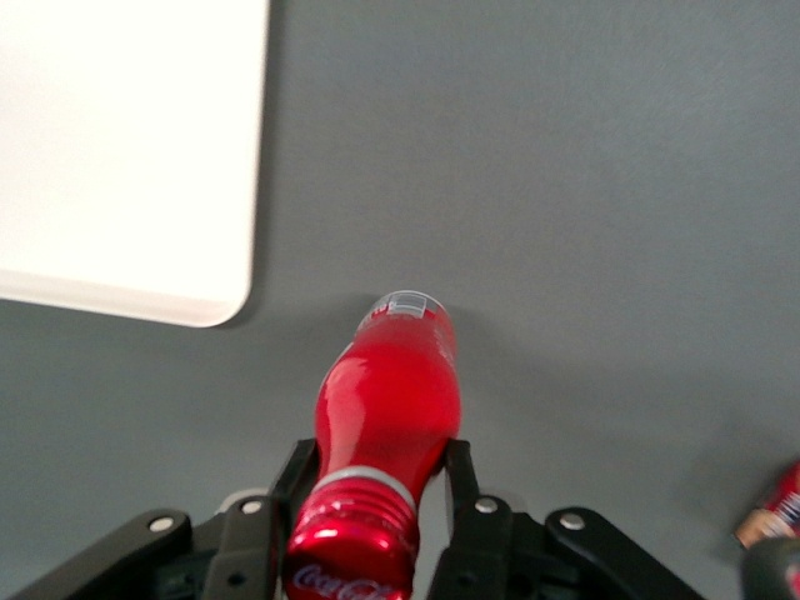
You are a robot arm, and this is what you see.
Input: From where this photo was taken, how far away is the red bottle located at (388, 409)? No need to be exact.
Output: 15 centimeters
